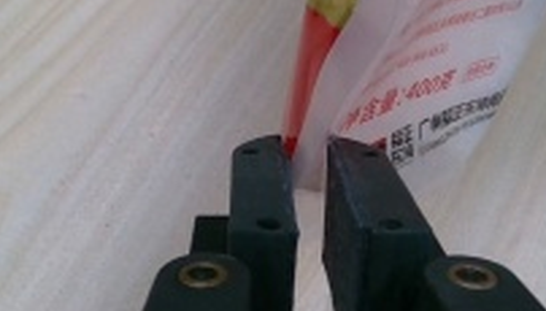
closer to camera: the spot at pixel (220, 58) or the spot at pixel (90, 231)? the spot at pixel (90, 231)
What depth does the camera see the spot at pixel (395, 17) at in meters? about 0.105 meters
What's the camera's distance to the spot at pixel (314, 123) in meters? about 0.119 meters
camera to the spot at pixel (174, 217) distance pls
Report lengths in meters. about 0.173 meters
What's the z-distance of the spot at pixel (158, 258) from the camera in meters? about 0.167 meters
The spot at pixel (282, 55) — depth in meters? about 0.202 meters
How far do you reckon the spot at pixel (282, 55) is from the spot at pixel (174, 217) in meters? about 0.068 meters
